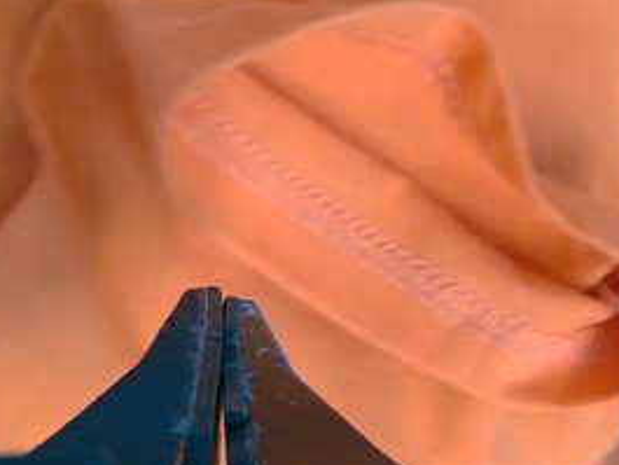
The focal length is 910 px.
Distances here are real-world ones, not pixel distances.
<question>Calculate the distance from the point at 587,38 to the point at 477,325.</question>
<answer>about 6.8 cm</answer>
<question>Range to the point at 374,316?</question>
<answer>about 18.3 cm</answer>
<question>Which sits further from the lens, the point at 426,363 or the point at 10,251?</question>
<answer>the point at 426,363</answer>
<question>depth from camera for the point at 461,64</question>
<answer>about 16.8 cm</answer>
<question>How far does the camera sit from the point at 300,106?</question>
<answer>about 16.8 cm</answer>
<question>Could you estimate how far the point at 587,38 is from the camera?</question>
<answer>about 20.2 cm</answer>
